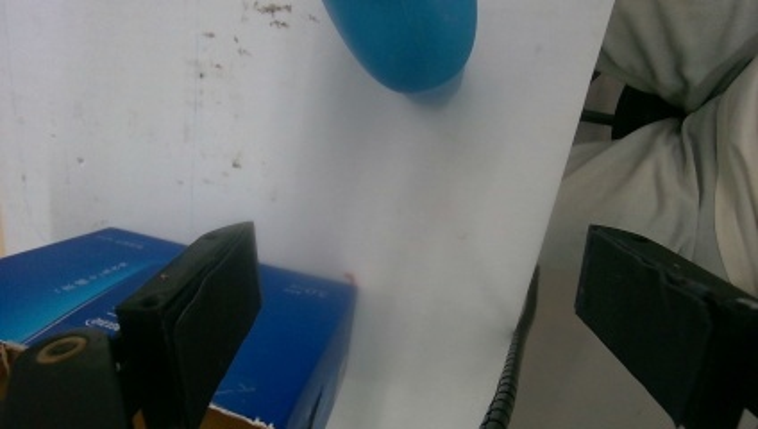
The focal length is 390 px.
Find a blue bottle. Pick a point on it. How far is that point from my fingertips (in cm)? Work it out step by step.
Where the fingertips would meet: at (412, 240), depth: about 11.4 cm
Blue bottle: at (408, 36), depth: about 12.8 cm
Forward = object depth - fingertip depth = 12.8 - 11.4 = 1.4 cm
Right of the fingertips: about 0.0 cm
Down from the fingertips: about -6.7 cm
Distance = sqrt(forward^2 + right^2 + down^2) = sqrt(1.4^2 + 0.0^2 + (-6.7)^2) = 6.8 cm
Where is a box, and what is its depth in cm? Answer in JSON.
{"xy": [67, 281], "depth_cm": 26.5}
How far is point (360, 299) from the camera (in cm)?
33.9
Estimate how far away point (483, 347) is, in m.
0.33
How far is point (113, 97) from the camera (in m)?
0.33
